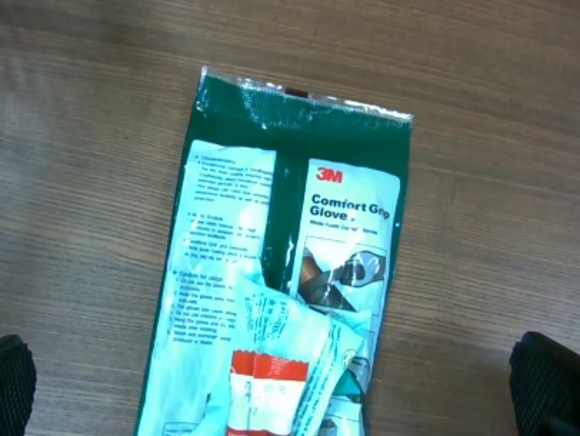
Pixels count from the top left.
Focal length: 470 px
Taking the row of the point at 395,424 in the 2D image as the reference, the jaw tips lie above it.
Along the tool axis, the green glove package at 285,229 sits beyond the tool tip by 6.4 inches.
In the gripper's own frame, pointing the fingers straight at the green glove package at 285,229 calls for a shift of 0.2 inches right and 2.5 inches down.
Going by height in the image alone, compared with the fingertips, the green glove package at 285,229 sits higher.
